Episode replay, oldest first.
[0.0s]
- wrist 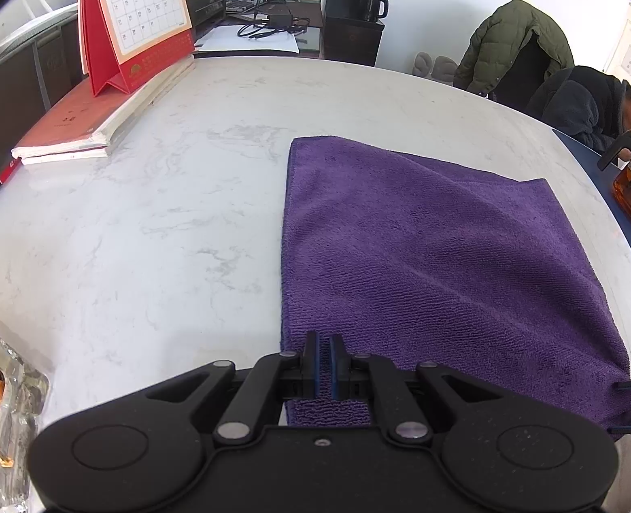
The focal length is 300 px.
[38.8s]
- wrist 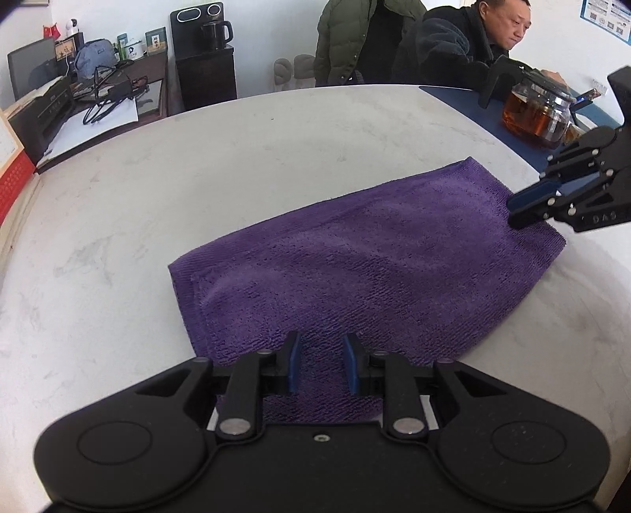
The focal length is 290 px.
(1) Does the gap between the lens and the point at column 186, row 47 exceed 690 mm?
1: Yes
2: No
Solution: 1
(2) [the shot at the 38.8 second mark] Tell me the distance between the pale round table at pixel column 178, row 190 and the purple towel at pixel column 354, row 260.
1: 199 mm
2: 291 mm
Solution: 1
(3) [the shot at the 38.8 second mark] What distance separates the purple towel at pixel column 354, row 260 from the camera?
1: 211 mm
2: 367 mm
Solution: 1
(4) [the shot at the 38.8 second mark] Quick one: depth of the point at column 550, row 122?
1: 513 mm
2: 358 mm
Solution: 2
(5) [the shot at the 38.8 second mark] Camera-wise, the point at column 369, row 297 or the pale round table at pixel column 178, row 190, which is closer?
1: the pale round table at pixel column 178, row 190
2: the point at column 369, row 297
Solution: 2
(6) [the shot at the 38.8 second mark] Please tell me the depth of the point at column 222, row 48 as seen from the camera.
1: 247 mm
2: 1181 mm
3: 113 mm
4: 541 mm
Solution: 2
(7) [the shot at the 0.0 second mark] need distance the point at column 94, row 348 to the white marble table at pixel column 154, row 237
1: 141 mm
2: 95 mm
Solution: 2
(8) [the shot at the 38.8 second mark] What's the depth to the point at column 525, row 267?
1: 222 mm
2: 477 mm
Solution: 1
